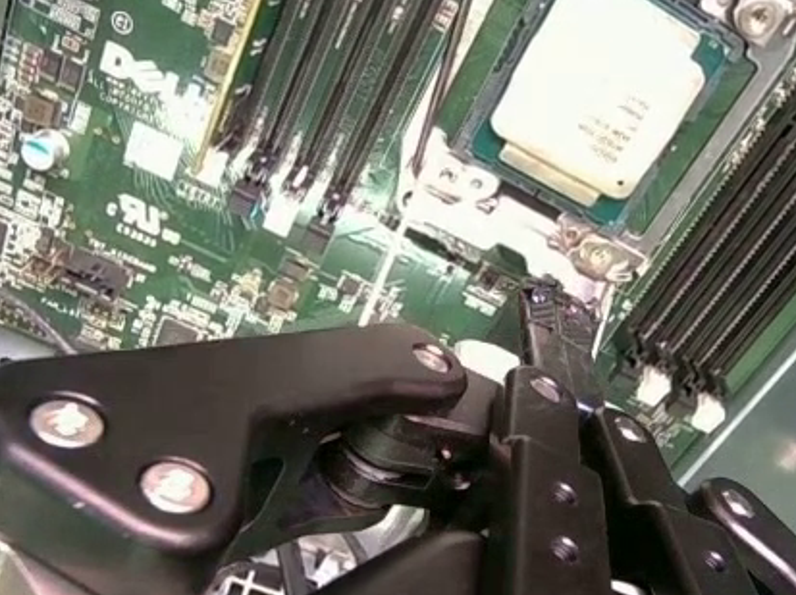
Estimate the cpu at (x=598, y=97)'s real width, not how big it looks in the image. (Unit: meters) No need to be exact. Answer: Around 0.04 m
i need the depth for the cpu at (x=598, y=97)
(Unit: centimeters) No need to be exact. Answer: Around 19 cm
